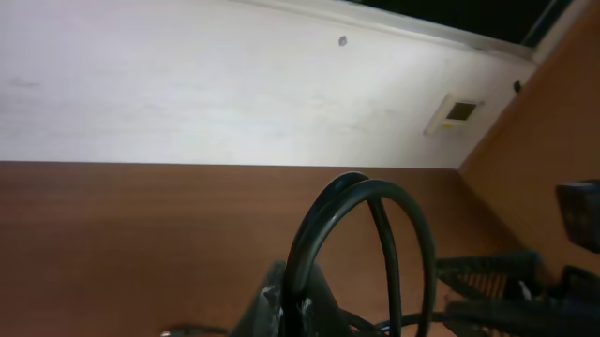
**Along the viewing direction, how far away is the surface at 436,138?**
88.2 centimeters.

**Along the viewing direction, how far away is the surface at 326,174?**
80.9 centimeters.

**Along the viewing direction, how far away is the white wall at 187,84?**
57.2 centimeters.

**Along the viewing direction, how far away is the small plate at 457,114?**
82.8 centimeters.

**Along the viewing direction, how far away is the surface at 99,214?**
54.6 centimeters.

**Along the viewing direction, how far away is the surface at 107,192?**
58.5 centimeters.

